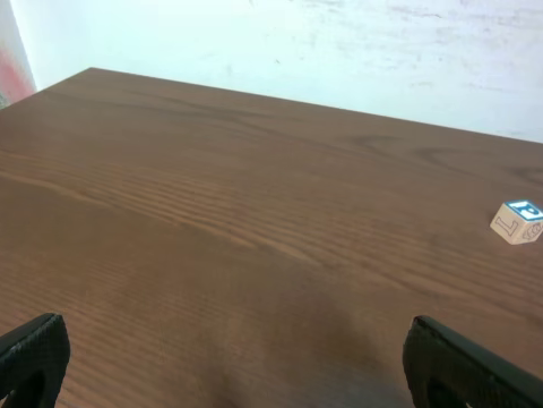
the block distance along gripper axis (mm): 227
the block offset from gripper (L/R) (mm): 267 to the right
